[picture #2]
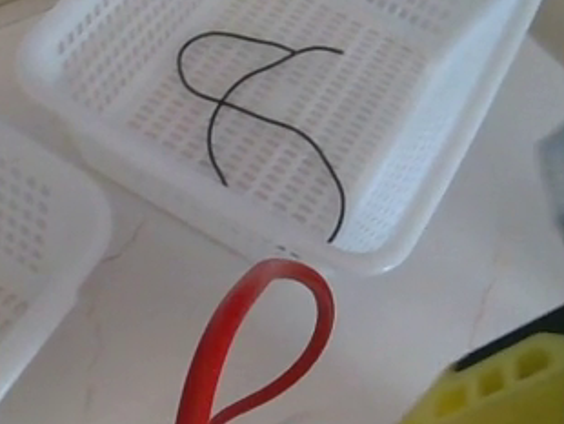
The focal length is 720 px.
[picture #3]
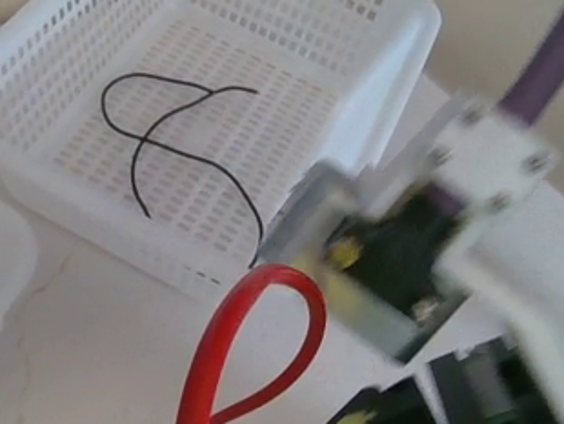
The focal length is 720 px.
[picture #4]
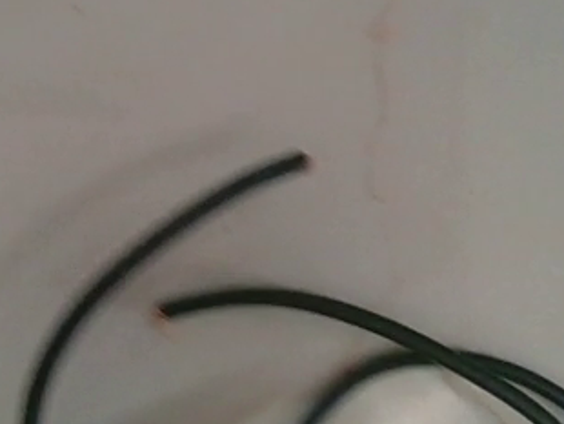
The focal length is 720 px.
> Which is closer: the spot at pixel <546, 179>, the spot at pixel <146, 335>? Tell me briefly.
The nearer one is the spot at pixel <146, 335>.
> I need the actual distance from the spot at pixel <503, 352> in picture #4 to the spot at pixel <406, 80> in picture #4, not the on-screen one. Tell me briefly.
Just about 5.2 centimeters.
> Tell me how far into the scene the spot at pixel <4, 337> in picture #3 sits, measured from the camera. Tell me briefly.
It's 45.4 centimeters away.
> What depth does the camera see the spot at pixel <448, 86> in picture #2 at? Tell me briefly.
I'd estimate 58.1 centimeters.
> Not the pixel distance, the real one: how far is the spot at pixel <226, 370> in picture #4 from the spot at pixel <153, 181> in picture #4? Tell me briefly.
Somewhere around 3.4 centimeters.
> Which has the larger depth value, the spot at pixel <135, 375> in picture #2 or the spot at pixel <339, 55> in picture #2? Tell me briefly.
The more distant is the spot at pixel <339, 55> in picture #2.
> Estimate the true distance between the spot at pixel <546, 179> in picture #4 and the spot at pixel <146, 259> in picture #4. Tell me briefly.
That's roughly 7.5 centimeters.
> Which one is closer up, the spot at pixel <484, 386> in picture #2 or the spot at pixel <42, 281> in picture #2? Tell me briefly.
The spot at pixel <484, 386> in picture #2 is nearer the lens.
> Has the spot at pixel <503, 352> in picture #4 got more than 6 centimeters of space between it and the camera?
Yes.
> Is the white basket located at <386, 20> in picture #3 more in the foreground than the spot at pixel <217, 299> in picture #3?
No.
